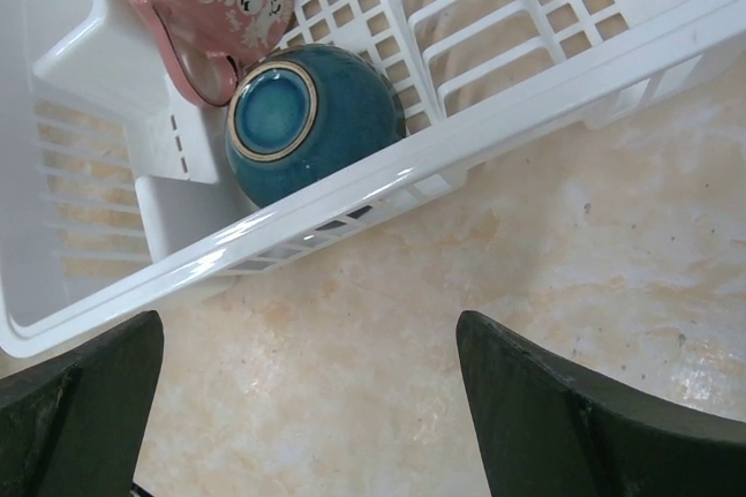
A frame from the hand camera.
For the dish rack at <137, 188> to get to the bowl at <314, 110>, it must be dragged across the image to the right.
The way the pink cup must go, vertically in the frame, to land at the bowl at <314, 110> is down.
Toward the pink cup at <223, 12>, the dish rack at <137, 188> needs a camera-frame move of 4.4 cm to the right, 11.9 cm up and 3.1 cm forward.
